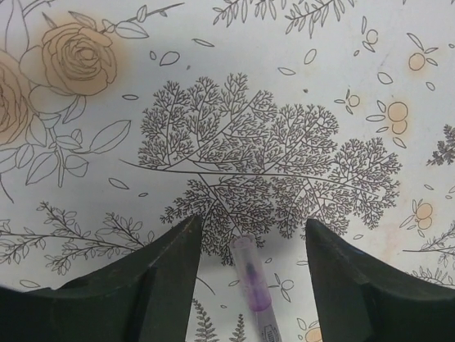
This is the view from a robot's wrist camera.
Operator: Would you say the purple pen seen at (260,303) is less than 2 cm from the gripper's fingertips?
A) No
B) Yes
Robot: A)
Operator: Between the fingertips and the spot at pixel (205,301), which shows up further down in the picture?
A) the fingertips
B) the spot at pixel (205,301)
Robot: B)
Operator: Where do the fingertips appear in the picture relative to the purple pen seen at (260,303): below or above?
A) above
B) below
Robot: A)
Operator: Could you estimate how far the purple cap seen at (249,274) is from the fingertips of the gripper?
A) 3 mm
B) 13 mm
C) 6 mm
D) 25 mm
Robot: D)
